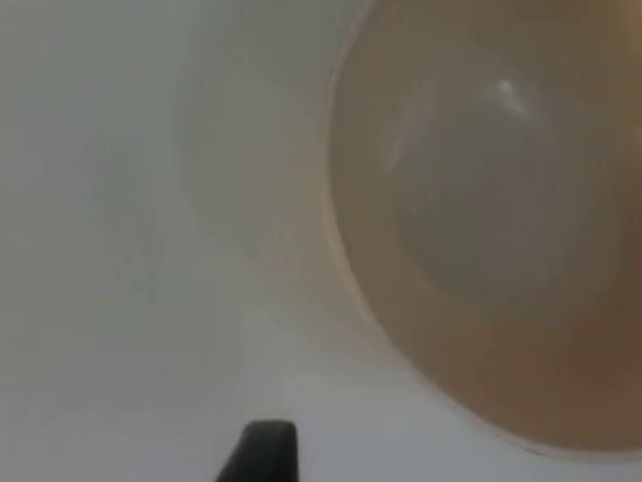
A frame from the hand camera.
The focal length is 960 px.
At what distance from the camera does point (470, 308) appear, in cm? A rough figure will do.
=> 31cm
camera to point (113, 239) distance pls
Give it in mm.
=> 280mm
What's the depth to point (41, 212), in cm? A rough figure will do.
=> 28cm
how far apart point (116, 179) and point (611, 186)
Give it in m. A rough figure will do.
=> 0.16m
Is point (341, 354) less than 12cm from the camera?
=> no
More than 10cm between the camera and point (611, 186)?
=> yes
